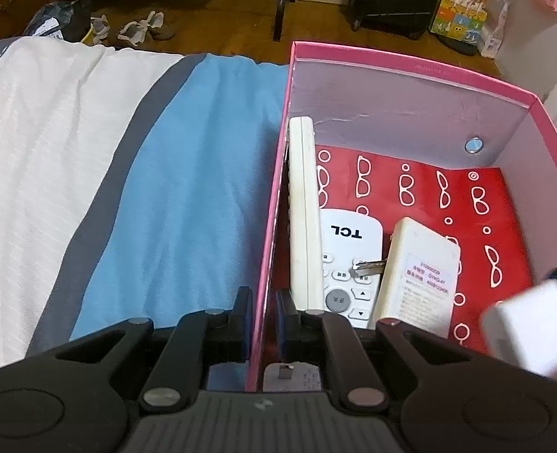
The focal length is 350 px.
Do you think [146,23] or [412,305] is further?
[146,23]

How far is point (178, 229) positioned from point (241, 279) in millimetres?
62

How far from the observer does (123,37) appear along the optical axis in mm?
960

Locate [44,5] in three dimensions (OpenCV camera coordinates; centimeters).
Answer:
(-65.9, -62.6, 67.0)

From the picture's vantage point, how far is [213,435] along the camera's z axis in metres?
0.051

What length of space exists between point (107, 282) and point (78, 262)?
0.030m

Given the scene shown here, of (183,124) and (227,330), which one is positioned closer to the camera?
(227,330)

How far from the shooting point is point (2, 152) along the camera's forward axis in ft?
0.879

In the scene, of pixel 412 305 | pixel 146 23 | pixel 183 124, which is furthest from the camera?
pixel 146 23

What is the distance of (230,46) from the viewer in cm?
108.0

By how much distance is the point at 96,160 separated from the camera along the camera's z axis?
27.4 cm

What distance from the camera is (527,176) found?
227 mm

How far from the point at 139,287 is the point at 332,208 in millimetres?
146

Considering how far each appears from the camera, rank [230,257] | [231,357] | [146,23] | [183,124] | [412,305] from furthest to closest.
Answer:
[146,23] > [183,124] > [230,257] > [412,305] > [231,357]

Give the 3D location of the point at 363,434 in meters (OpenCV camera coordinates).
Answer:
(0.015, 0.036, 0.052)

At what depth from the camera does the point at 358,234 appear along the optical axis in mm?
229

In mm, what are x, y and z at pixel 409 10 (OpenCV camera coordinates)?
(541, -857, 1134)

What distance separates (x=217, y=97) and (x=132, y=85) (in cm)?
9.8

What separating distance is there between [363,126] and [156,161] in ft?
0.566

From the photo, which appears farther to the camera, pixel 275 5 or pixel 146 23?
pixel 275 5

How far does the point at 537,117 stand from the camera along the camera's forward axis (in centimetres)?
20.8

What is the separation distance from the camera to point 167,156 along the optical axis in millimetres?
282

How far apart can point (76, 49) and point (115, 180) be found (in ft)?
0.835
